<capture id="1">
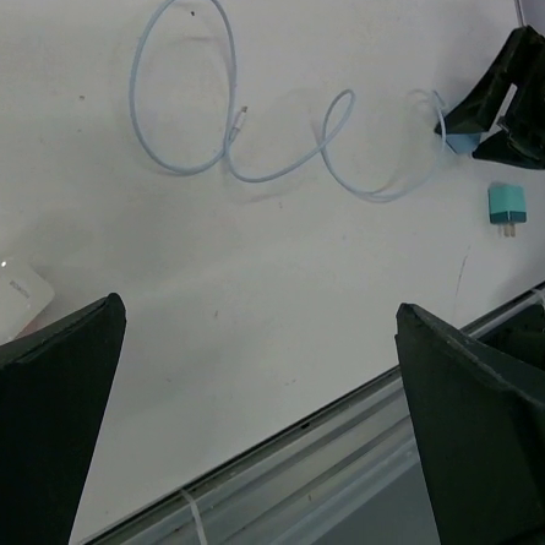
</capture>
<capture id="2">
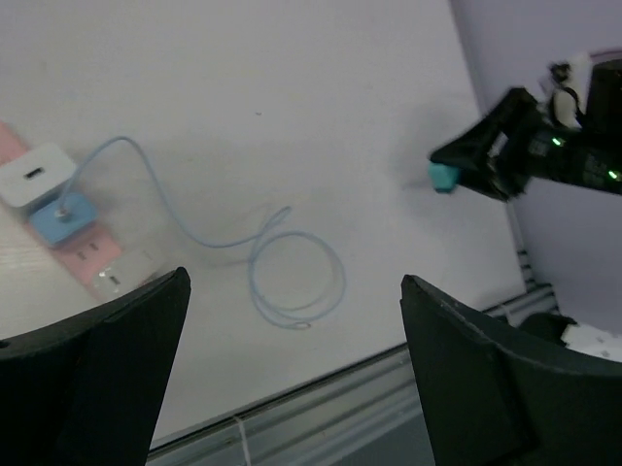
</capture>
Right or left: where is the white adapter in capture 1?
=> left
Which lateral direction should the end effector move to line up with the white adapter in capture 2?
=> left
